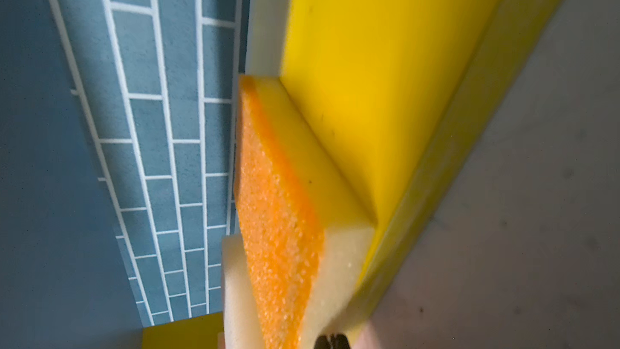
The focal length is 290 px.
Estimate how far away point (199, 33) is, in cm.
32.6
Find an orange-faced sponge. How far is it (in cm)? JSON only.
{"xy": [305, 225], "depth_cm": 7.5}
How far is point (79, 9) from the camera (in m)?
0.28
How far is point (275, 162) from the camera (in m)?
0.09
